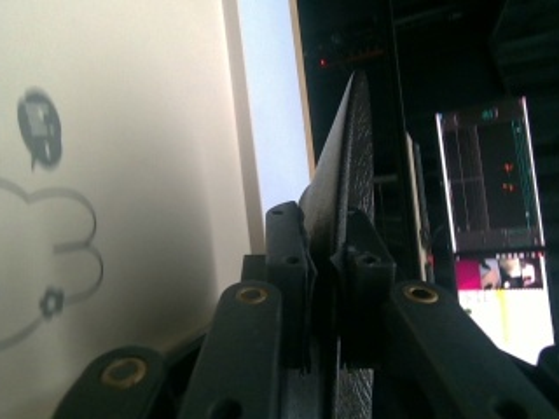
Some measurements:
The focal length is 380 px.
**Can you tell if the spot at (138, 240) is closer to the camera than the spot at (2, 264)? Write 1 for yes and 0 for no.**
0

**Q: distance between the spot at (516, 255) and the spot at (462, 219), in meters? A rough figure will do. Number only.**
0.2

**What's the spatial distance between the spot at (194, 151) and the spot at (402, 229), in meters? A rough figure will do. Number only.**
1.5

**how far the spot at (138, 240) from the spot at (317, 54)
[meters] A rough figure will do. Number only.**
1.8

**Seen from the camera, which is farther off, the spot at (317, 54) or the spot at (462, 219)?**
spot at (317, 54)

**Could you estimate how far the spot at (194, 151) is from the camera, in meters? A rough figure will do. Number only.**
0.3

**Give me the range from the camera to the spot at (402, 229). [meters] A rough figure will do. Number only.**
1.6

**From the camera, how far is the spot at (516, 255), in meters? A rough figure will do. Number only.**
1.4

